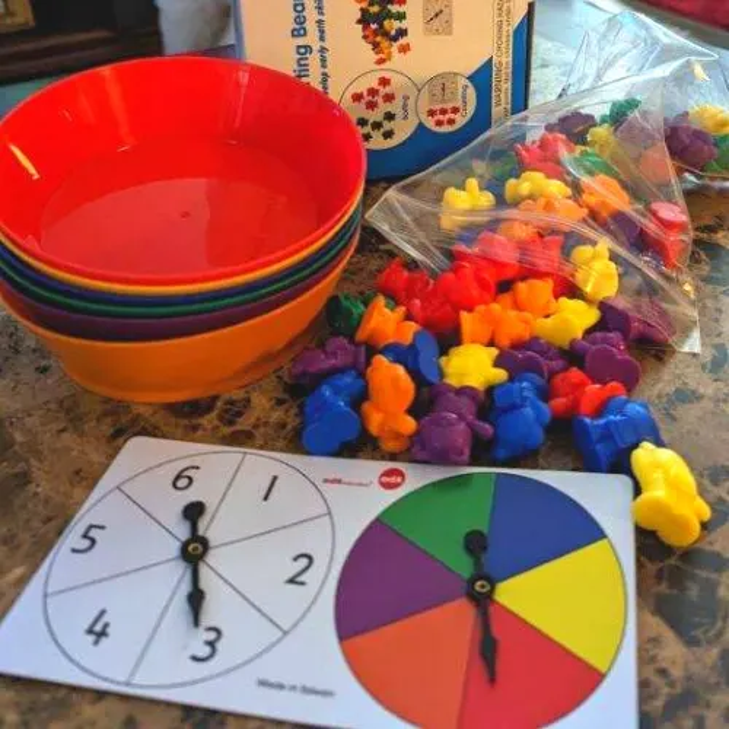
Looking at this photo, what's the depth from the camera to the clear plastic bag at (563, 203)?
Its depth is about 59.0 centimetres.
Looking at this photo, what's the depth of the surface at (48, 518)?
Its depth is about 50.2 centimetres.
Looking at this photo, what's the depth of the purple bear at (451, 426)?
Its depth is about 50.3 centimetres.
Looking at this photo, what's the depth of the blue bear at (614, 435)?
Its depth is about 50.6 centimetres.
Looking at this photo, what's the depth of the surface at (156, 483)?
Its depth is about 50.9 centimetres.
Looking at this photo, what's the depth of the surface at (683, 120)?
Its depth is about 65.1 centimetres.
